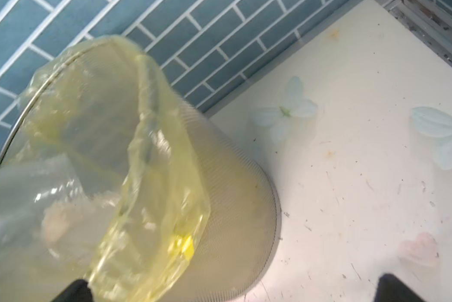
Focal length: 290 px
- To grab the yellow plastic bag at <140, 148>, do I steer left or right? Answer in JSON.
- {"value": "left"}
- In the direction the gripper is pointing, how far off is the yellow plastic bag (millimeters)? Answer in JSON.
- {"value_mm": 101}
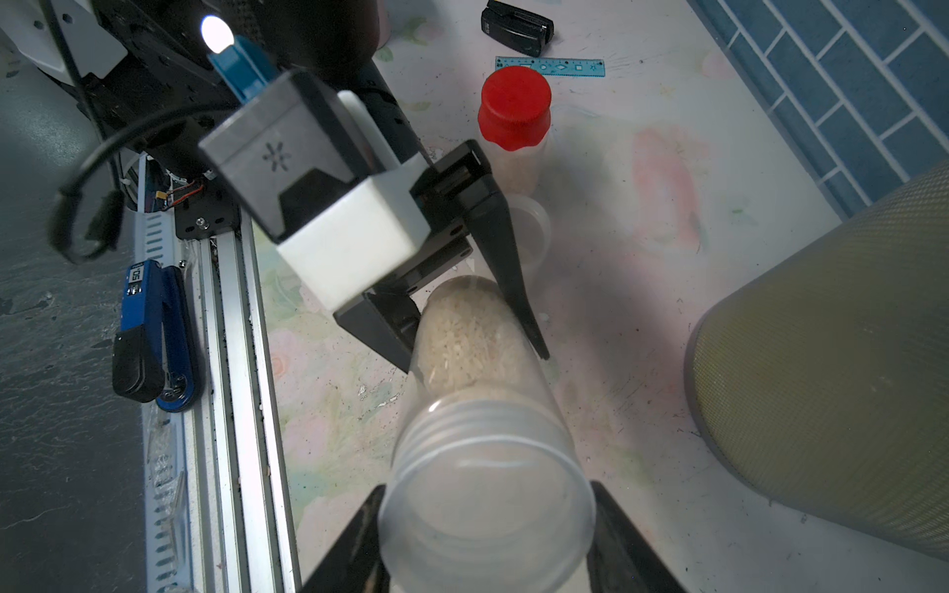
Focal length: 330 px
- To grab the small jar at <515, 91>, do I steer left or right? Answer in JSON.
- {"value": "right"}
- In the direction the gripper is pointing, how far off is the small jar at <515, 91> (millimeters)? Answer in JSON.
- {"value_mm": 302}
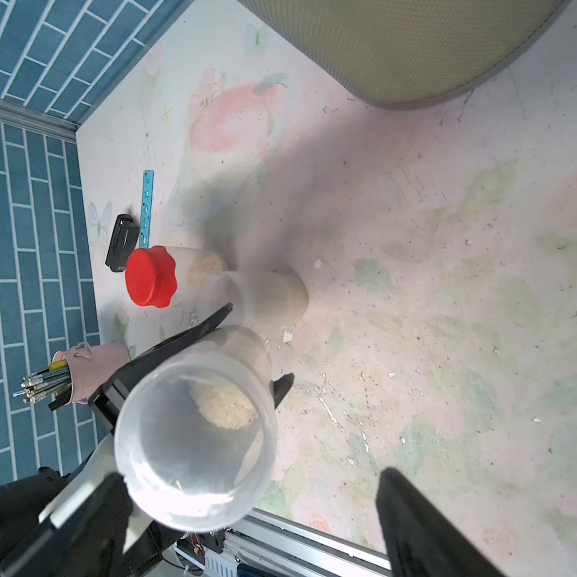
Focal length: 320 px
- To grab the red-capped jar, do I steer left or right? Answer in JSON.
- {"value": "left"}
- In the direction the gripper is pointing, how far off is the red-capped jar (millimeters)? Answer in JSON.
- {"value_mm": 295}
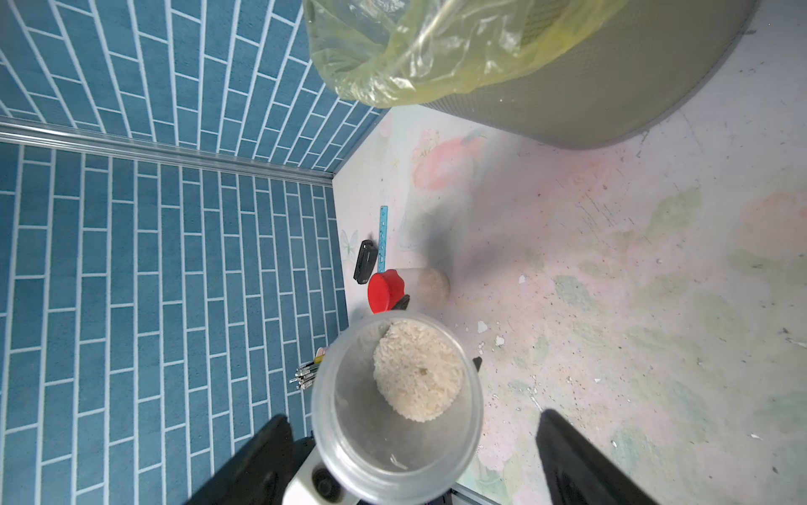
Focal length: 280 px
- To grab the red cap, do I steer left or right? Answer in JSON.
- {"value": "left"}
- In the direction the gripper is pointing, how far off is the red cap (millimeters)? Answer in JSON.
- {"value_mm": 300}
